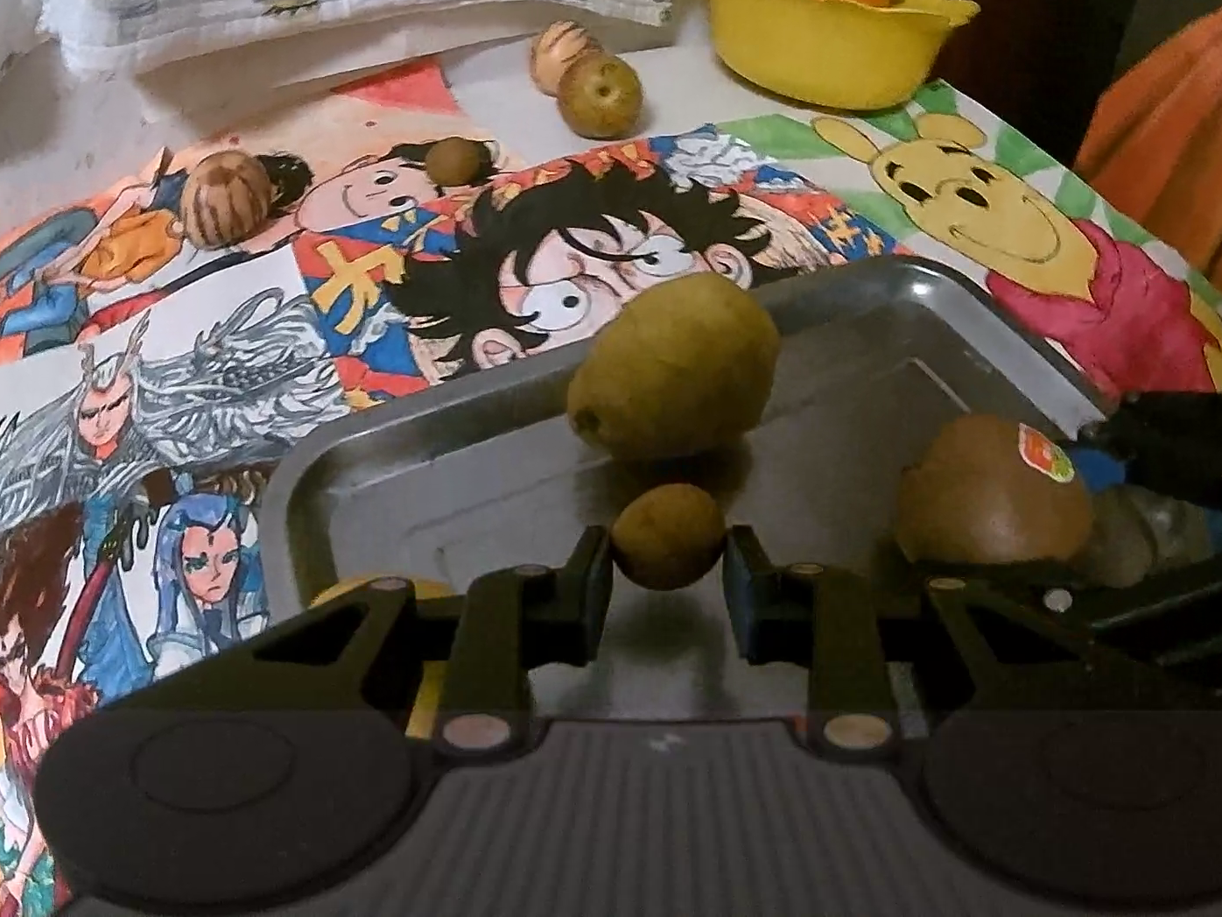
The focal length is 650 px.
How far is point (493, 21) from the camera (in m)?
0.394
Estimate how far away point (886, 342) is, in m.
0.267
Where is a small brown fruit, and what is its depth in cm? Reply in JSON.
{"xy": [600, 92], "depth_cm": 33.9}
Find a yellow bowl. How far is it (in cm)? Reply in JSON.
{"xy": [838, 52], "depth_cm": 37.9}
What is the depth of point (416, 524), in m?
0.192
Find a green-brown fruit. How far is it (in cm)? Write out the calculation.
Position in the image: (677, 377)
Endpoints: (630, 460), (733, 283)
Span in pixels = sqrt((733 - 630)^2 + (460 - 283)^2) = 205 px
Physical span: about 6.3 cm
Depth = focal length * physical span / span in pixels = 650 * 6.3 / 205 = 20.0 cm
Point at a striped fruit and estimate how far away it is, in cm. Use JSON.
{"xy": [225, 203], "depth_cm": 25.7}
